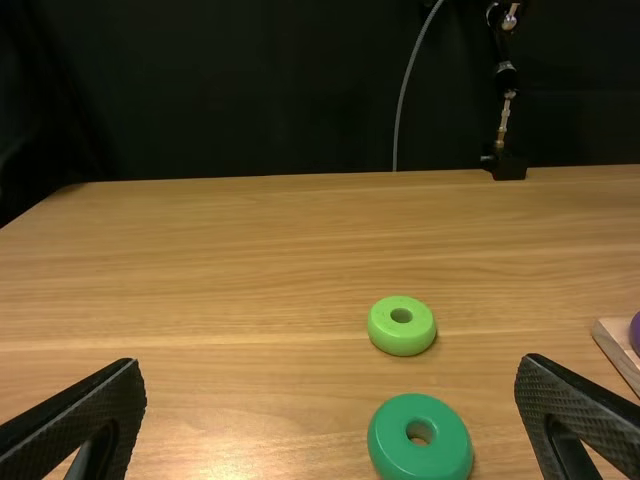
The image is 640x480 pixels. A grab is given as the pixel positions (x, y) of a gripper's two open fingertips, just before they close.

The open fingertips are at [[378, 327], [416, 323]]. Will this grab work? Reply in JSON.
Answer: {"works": false, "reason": "too_narrow"}

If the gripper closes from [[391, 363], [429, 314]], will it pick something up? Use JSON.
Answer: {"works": true}

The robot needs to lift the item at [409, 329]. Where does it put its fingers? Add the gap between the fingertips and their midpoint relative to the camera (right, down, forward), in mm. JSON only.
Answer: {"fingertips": [[355, 325], [448, 337]], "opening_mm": 72, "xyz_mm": [60, 73, 305]}

